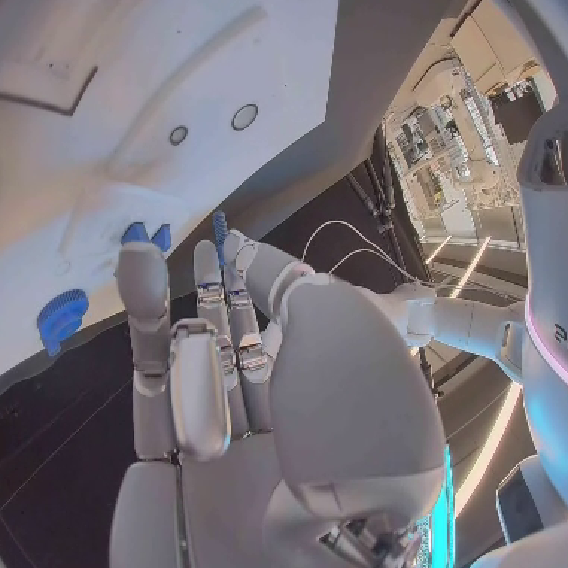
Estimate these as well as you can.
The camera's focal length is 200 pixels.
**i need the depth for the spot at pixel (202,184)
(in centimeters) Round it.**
around 18 cm

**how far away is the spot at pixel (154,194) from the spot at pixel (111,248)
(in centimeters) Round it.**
around 6 cm

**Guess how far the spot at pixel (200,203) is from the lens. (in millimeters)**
around 206 mm

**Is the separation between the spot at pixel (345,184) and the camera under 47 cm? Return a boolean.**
false

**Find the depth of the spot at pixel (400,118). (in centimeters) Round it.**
around 259 cm

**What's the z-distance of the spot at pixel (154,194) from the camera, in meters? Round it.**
around 0.13 m

